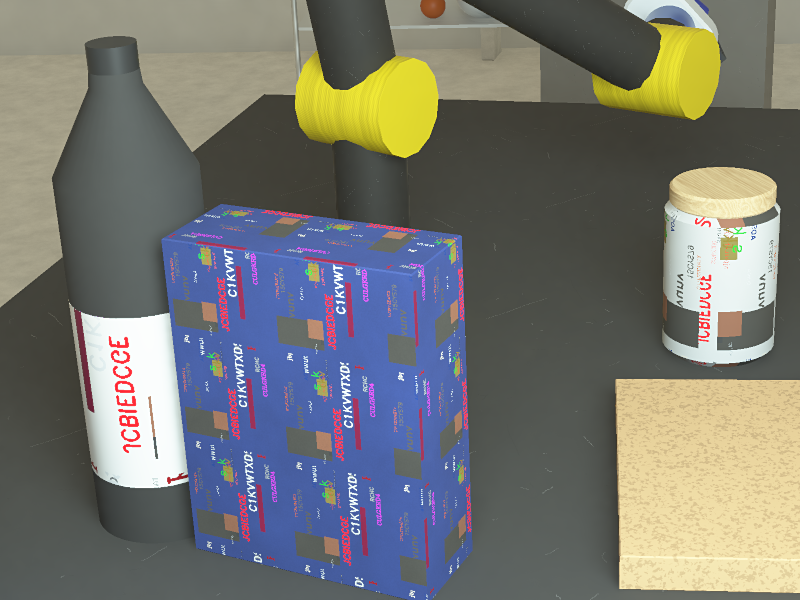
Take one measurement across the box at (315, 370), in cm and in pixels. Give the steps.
True size: about 21.7 cm
Edge pixels: (310, 216), (323, 578)
Apparent size = sqrt((323 - 310)^2 + (578 - 216)^2) = 362 px
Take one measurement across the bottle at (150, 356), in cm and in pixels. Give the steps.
True size: about 31.5 cm
Edge pixels: (107, 37), (176, 540)
Apparent size = sqrt((176 - 107)^2 + (540 - 37)^2) = 508 px
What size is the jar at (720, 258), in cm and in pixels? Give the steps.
True size: about 15.0 cm
Edge pixels: (719, 366), (722, 167)
Apparent size = sqrt((722 - 719)^2 + (366 - 167)^2) = 199 px
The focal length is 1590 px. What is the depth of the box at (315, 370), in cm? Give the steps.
Depth = focal length * true size / apparent size = 1590 * 21.7 / 362 = 95.3 cm
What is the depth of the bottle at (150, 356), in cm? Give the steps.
Depth = focal length * true size / apparent size = 1590 * 31.5 / 508 = 98.6 cm
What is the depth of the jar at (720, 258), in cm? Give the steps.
Depth = focal length * true size / apparent size = 1590 * 15.0 / 199 = 119.8 cm
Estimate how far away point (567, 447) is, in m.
1.091
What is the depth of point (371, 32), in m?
1.208
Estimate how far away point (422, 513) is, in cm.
89.9
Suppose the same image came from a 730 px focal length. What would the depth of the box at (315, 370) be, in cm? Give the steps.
Depth = focal length * true size / apparent size = 730 * 21.7 / 362 = 43.8 cm
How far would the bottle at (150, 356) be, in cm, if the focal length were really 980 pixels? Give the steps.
Depth = focal length * true size / apparent size = 980 * 31.5 / 508 = 60.8 cm
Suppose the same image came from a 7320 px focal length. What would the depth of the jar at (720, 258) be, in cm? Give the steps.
Depth = focal length * true size / apparent size = 7320 * 15.0 / 199 = 551.8 cm
